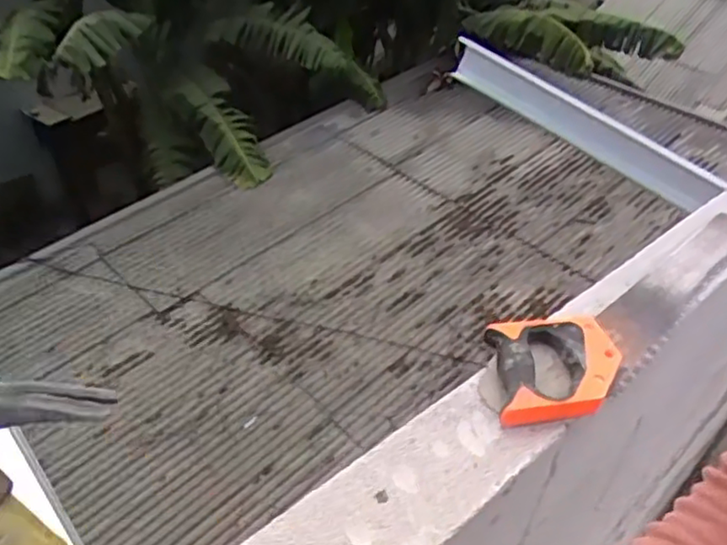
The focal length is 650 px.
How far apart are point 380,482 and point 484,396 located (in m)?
0.144

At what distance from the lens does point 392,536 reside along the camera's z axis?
482mm

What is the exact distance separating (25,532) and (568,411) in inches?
18.34

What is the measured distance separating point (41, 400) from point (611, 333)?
58.6 centimetres

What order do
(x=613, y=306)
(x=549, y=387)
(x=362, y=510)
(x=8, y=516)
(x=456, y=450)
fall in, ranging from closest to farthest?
(x=8, y=516) → (x=362, y=510) → (x=456, y=450) → (x=549, y=387) → (x=613, y=306)

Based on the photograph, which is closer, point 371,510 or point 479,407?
point 371,510

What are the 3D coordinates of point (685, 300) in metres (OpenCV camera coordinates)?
(0.371, 0.032, 0.744)

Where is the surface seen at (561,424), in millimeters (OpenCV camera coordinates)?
(178, 136, 581)

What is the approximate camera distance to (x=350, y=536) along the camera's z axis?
1.568ft

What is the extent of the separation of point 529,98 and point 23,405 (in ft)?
3.875

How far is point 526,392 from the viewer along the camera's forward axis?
22.51 inches

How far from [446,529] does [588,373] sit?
0.702ft

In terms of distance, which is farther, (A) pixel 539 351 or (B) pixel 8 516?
(A) pixel 539 351

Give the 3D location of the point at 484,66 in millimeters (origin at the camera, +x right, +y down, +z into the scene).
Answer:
(234, -394, 1255)

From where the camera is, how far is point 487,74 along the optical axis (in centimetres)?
126.3

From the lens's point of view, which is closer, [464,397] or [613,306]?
[464,397]

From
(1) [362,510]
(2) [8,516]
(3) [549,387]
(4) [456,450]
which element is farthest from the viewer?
(3) [549,387]

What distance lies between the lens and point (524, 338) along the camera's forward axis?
2.092ft

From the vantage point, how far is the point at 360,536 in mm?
479

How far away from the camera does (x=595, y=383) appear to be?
59.9cm

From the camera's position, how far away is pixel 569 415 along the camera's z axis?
58.0 cm

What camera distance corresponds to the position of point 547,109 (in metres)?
1.244

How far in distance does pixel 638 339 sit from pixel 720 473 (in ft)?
1.192
